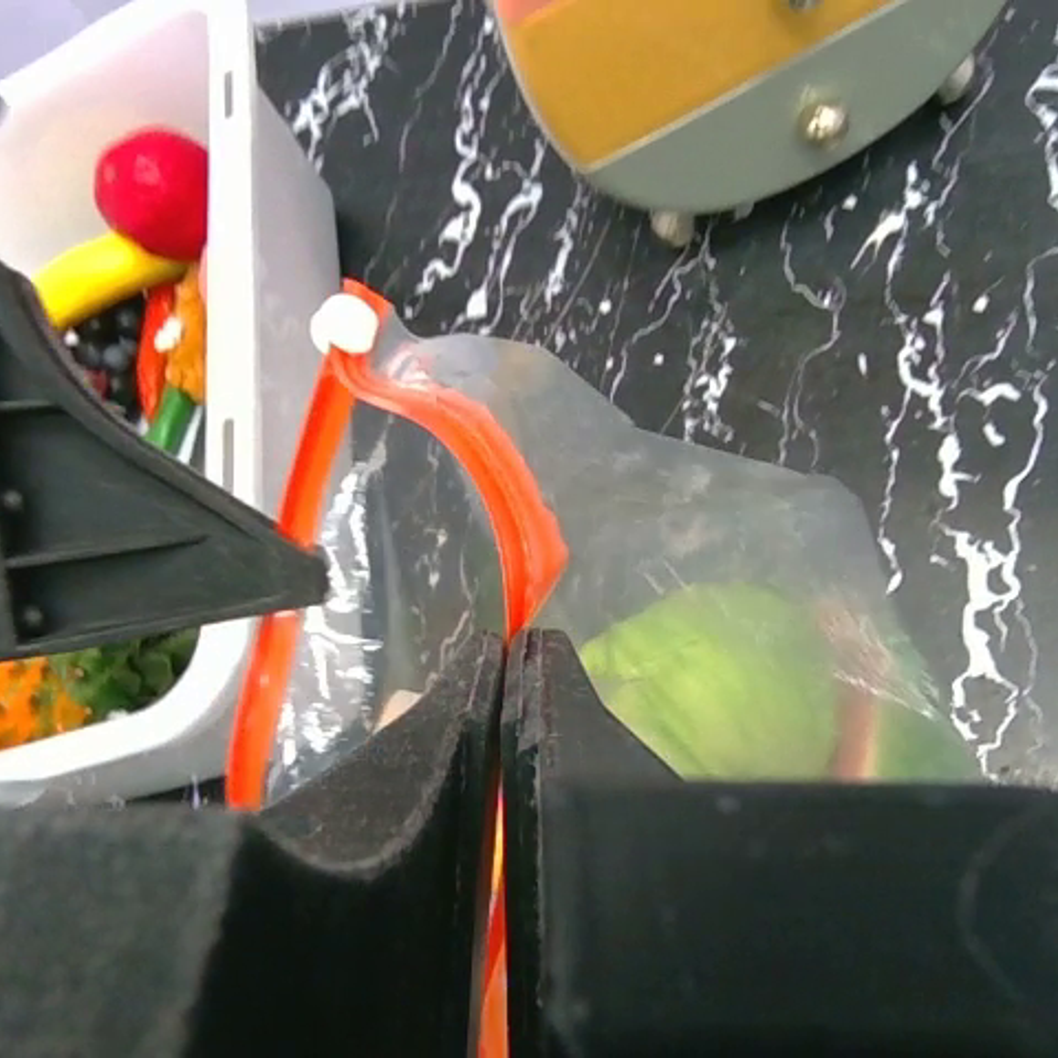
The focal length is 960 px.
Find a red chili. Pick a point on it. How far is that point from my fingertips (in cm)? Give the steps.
Where the fingertips would meet: pixel (507, 648), depth ~ 14.9 cm
Red chili: pixel (159, 303), depth ~ 60.3 cm
Ahead = object depth - fingertip depth = 60.3 - 14.9 = 45.4 cm
Right of the fingertips ~ -24.6 cm
Down from the fingertips ~ -16.6 cm
Total distance = sqrt(ahead**2 + right**2 + down**2) = sqrt(45.4**2 + (-24.6)**2 + (-16.6)**2) = 54.2 cm
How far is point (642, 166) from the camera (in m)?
0.439
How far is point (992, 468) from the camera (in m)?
0.414
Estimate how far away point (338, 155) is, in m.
0.643
